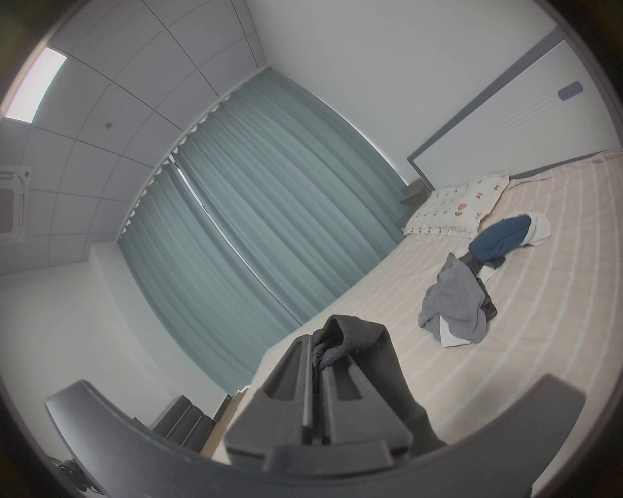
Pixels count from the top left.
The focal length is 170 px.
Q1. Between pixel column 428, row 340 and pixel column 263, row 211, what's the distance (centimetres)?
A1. Roughly 152.5 centimetres.

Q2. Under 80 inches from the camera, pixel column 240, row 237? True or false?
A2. True.

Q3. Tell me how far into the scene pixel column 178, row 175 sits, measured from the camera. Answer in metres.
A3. Roughly 1.563 metres.

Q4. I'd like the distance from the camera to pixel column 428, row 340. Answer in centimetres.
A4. Roughly 39.1 centimetres.

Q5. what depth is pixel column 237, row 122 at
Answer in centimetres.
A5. Roughly 149.8 centimetres.

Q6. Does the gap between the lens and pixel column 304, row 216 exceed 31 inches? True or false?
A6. True.

